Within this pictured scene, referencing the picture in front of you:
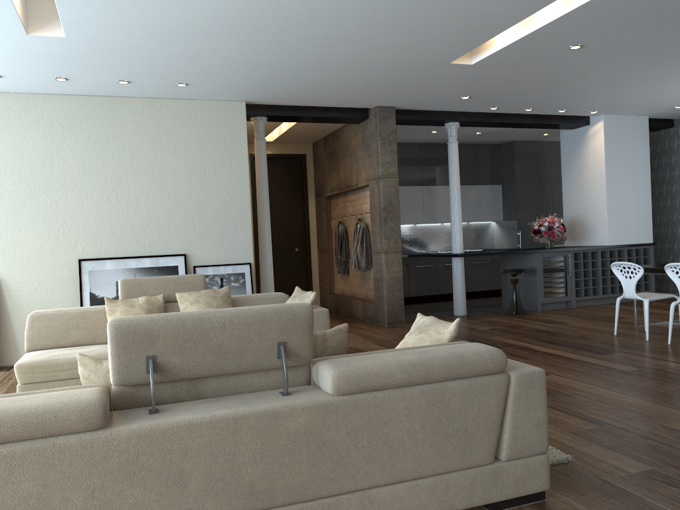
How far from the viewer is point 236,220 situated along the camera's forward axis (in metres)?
7.28

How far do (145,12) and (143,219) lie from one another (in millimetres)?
2954

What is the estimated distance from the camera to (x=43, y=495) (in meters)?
1.91

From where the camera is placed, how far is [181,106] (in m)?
7.06

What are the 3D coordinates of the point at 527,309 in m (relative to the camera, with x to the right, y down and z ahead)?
(2.91, 0.84, 9.12)

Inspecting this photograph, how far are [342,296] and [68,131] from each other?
188 inches

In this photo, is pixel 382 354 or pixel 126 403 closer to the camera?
pixel 126 403

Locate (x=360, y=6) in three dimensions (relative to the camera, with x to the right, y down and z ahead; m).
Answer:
(0.16, -1.92, 4.54)

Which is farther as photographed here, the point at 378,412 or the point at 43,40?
the point at 43,40

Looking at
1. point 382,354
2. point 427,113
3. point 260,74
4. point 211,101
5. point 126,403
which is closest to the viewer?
point 126,403

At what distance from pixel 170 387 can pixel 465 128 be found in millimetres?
8490

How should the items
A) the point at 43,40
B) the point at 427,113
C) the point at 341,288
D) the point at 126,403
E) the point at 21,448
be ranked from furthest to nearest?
the point at 341,288
the point at 427,113
the point at 43,40
the point at 126,403
the point at 21,448

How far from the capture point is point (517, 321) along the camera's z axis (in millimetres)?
7971

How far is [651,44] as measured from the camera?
19.2ft

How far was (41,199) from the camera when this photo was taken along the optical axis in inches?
258

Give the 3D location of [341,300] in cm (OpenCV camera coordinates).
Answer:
(3, 74, 964)

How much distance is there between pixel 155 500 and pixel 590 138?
9.24m

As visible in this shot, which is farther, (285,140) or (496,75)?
(285,140)

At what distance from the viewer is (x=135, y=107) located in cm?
688

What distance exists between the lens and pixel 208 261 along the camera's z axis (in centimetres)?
717

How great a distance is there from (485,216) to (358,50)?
6.73 meters

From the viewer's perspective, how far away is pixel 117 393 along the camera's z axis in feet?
7.34

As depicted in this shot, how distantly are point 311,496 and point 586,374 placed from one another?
3.41 metres
